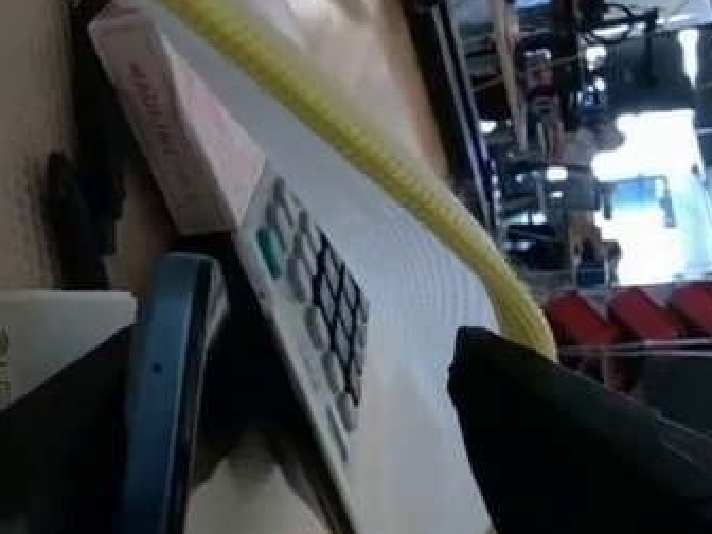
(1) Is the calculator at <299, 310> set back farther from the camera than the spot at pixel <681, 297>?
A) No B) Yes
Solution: A
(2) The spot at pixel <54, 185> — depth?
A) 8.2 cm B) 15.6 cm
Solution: B
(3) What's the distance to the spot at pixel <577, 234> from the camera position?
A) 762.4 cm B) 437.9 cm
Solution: B
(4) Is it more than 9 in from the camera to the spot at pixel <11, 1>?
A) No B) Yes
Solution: A
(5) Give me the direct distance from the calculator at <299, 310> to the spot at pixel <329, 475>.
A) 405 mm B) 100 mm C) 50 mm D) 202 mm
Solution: C
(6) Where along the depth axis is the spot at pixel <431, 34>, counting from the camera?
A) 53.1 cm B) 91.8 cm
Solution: A
